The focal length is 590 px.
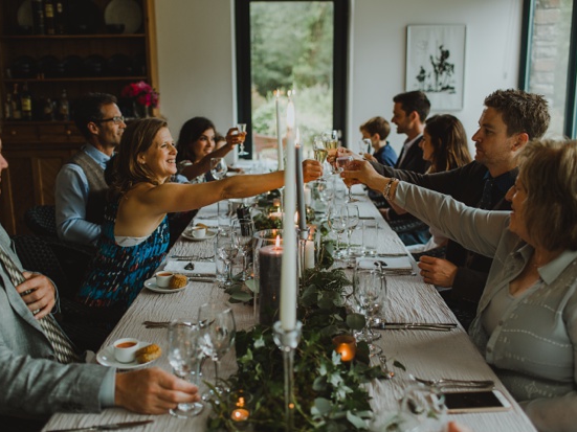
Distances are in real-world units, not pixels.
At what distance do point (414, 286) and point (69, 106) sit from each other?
186 inches

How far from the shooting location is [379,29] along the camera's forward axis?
5.95m

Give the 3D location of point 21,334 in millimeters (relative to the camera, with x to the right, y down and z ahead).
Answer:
(-660, 293, 1459)

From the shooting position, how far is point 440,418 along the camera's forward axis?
935 millimetres

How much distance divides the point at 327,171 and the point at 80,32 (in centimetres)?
300

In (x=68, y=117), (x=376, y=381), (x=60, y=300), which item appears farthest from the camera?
(x=68, y=117)

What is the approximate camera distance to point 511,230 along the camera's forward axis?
1555mm

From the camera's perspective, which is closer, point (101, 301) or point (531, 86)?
point (101, 301)

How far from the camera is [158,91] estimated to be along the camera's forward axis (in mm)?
6019

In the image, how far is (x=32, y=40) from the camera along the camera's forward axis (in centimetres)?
573

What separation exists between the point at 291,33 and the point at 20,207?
3.24 m

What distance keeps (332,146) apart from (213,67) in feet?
11.3

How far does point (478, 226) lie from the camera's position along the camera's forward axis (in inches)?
77.4

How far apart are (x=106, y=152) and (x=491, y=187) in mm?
2083

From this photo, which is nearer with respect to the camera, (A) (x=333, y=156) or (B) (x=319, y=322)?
(B) (x=319, y=322)

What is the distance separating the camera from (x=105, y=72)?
18.6 ft

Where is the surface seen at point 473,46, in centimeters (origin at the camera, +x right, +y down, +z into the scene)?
(186, -170, 595)

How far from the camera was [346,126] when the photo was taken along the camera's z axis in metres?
6.31

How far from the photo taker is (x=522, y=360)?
4.38 feet

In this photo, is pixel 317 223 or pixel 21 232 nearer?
pixel 317 223

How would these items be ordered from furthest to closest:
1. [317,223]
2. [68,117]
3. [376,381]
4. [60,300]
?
[68,117]
[317,223]
[60,300]
[376,381]

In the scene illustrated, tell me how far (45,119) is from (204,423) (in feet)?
16.7

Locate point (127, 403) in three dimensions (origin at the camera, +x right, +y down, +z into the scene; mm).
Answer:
(-310, 360, 1134)
